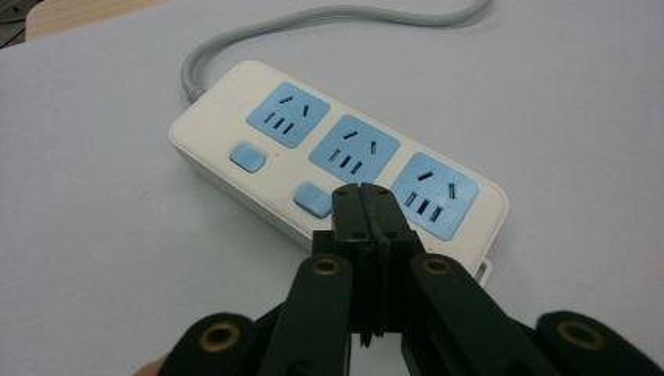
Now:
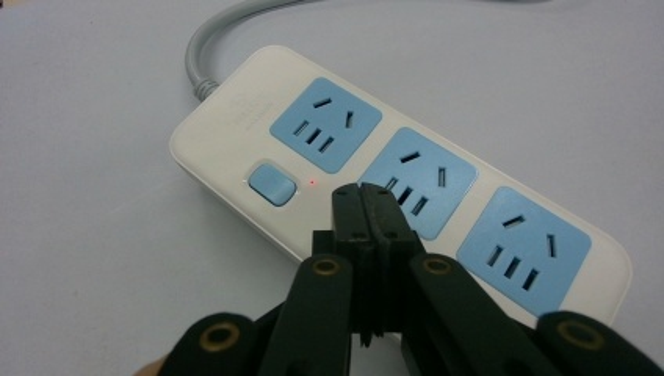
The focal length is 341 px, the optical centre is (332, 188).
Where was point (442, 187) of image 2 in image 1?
[373, 154]
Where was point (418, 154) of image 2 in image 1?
[357, 132]
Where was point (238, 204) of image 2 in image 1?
[222, 173]
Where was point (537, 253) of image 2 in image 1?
[442, 196]
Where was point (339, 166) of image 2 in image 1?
[297, 143]
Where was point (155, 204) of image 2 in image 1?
[155, 185]
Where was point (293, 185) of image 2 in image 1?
[263, 157]
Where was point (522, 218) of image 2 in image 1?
[431, 173]
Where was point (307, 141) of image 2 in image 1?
[274, 127]
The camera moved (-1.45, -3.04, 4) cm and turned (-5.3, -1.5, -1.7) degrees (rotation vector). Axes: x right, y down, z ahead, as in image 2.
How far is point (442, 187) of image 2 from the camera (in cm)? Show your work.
Same point in image 1: (373, 154)
Lens distortion: small
Corrected for the turn = (373, 154) rotated by (5.3, 1.5, 1.7) degrees = (384, 123)
Shift in y = 123 - 187 = -64 px
Pixels from centre = 123 - 188 = -65 px
Depth = (focal length · move down - pixels from centre · move ahead) / shift = (341 · (-3.04) - (-65) · 4) / (-64) = (-1036.64 - (-260)) / (-64) = -776.64 / (-64) = 12.1 cm
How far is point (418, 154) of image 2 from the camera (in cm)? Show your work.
Same point in image 1: (357, 132)
Lens distortion: small
Corrected for the turn = (357, 132) rotated by (5.3, 1.5, 1.7) degrees = (369, 100)
Shift in y = 100 - 154 = -54 px
Pixels from centre = 100 - 188 = -88 px
Depth = (focal length · move down - pixels from centre · move ahead) / shift = (341 · (-3.04) - (-88) · 4) / (-54) = (-1036.64 - (-352)) / (-54) = -684.64 / (-54) = 12.7 cm
